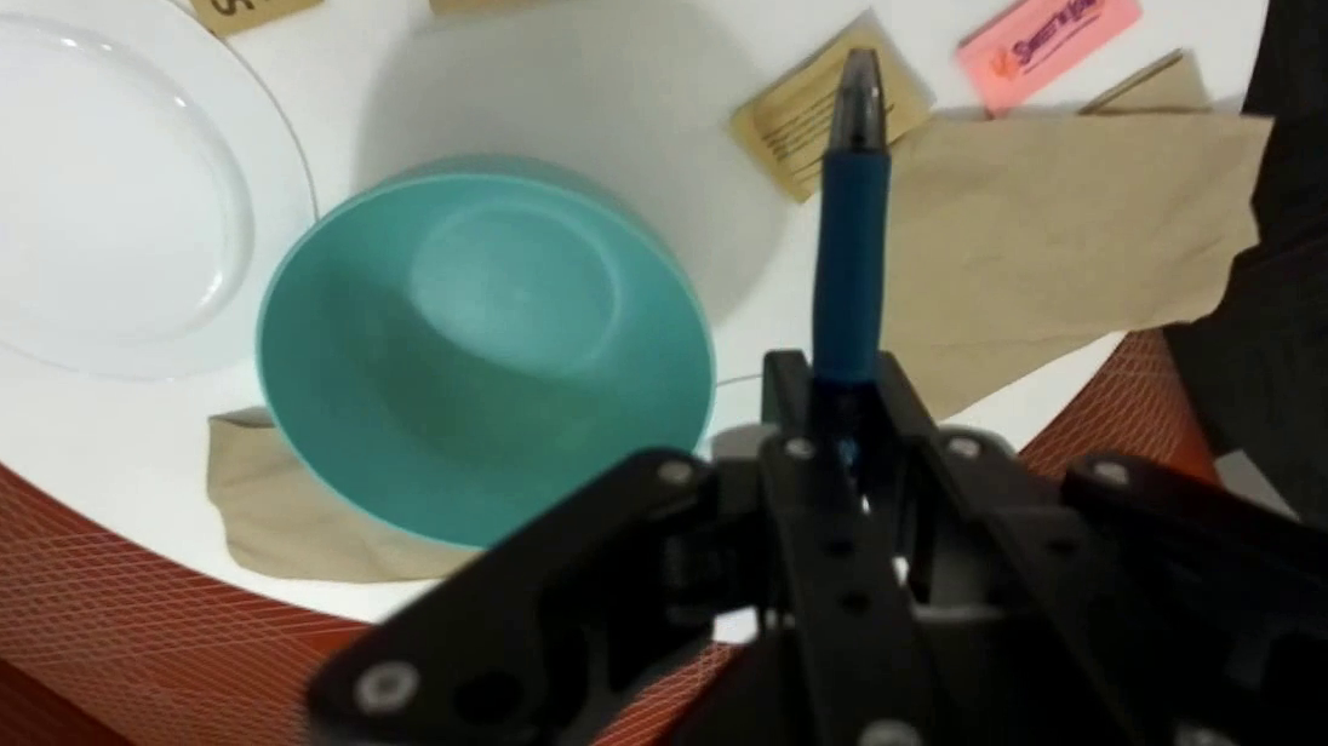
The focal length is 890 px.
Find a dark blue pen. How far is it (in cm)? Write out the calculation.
Pixel: (856, 166)
Edge pixels: (842, 386), (863, 50)
Span in the image = √((863 − 842)² + (386 − 50)²) = 337 px
Actual span ≈ 5.8 cm
Depth = focal length × actual span / span in the image = 890 × 5.8 / 337 = 15.3 cm
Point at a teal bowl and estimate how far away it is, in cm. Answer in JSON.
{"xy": [484, 348], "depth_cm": 38.7}
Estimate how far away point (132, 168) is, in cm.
34.7
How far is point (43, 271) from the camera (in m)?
0.370
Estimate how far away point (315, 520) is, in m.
0.445
